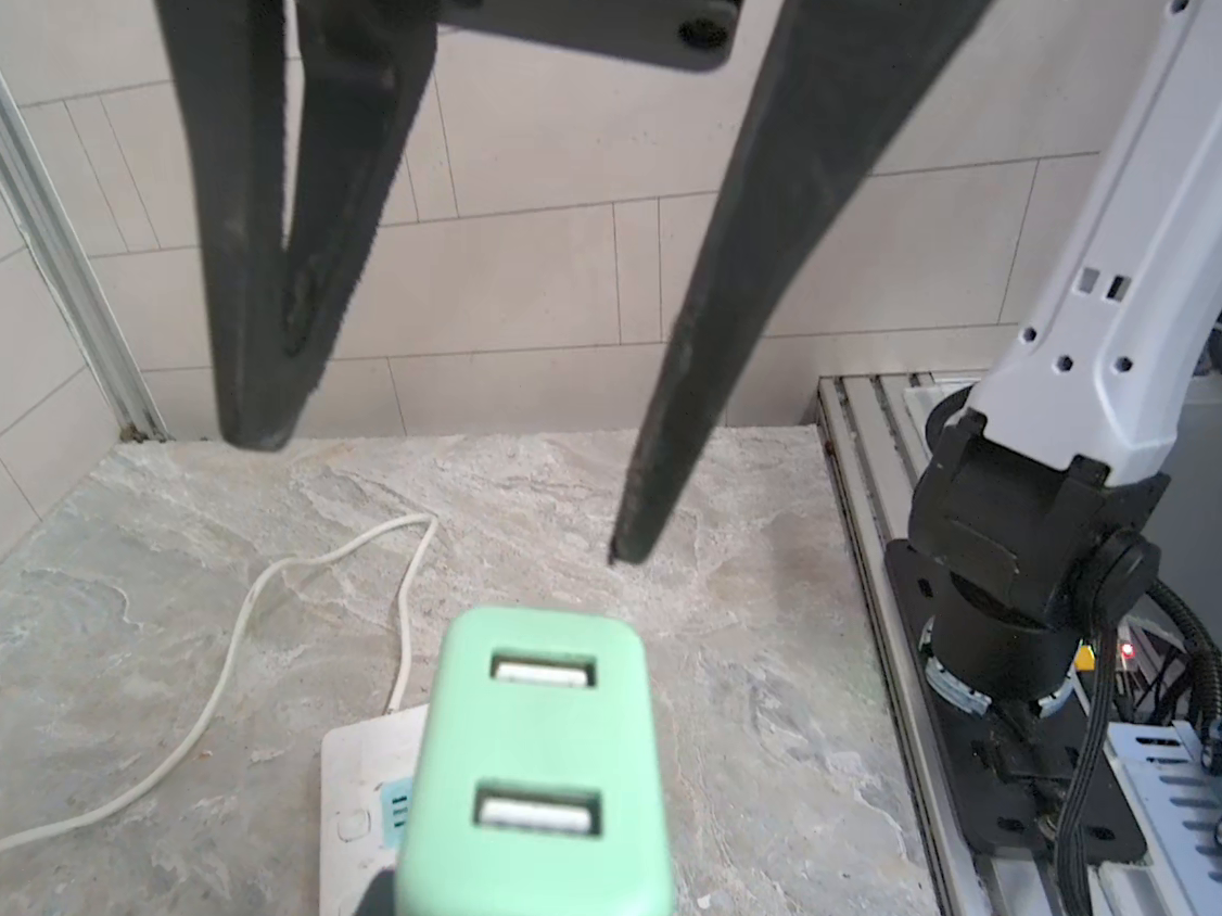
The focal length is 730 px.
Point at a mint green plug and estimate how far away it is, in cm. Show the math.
Position in the image: (537, 856)
Edge pixels: (402, 855), (669, 855)
Size in the image = 669 − 402 = 267 px
Actual size ≈ 2.5 cm
Depth = focal length × actual size / size in the image = 730 × 2.5 / 267 = 6.8 cm
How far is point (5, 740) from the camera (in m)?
0.477
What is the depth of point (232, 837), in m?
0.401
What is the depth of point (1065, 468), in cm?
28.9
